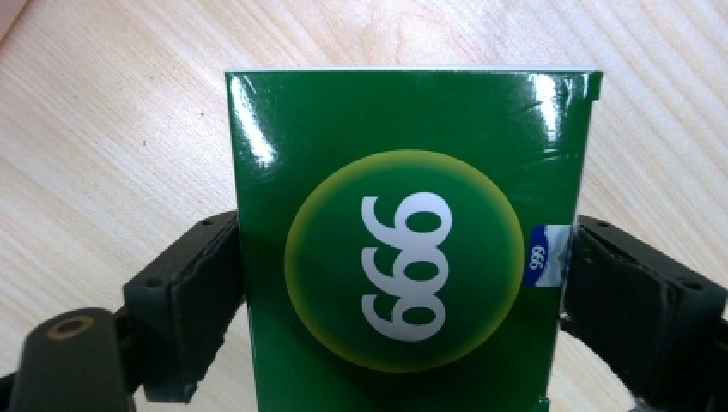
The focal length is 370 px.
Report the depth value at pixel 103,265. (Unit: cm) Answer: It's 16.6 cm away.
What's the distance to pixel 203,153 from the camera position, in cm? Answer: Maybe 15.2 cm.
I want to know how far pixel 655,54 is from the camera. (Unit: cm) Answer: The depth is 14.2 cm.
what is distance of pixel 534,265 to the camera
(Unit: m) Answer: Somewhere near 0.082 m.
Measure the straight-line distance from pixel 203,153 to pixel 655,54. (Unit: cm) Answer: Roughly 18.2 cm in a straight line.
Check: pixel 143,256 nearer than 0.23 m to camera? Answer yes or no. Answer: yes
